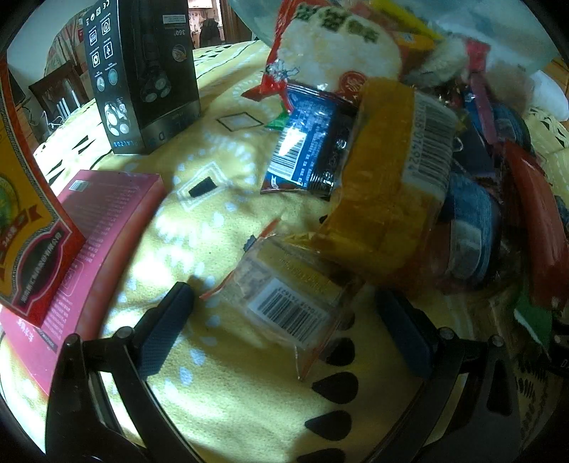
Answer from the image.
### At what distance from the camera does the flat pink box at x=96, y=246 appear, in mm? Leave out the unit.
104

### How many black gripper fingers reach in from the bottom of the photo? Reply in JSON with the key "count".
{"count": 2}

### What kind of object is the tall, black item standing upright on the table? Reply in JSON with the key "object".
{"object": "box"}

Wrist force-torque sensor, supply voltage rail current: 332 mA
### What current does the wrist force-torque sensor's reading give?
The reading gives a current of 332 mA.

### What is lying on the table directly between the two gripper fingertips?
It is a small, shiny wrapped packet with a barcode on it.

